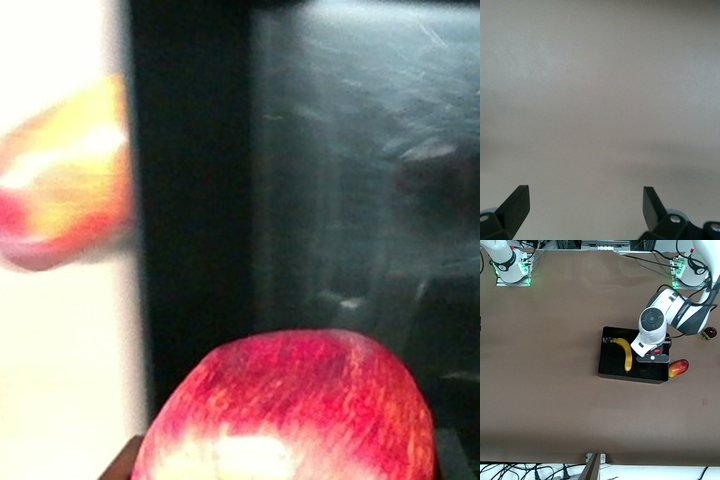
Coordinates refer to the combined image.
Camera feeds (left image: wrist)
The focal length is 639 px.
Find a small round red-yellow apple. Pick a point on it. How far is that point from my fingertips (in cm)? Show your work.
Where the fingertips would meet: pixel (295, 460), depth ≈ 16.4 cm
Small round red-yellow apple: pixel (281, 464), depth ≈ 11.9 cm
Forward = object depth − fingertip depth = 11.9 − 16.4 = -4.5 cm
Right of the fingertips ≈ 0.0 cm
Down from the fingertips ≈ -1.6 cm
Distance = √(forward² + right² + down²) = √((-4.5)² + 0.0² + (-1.6)²) = 4.8 cm
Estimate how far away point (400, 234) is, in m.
0.284
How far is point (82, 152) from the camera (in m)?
0.252
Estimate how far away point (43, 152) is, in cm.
25.5
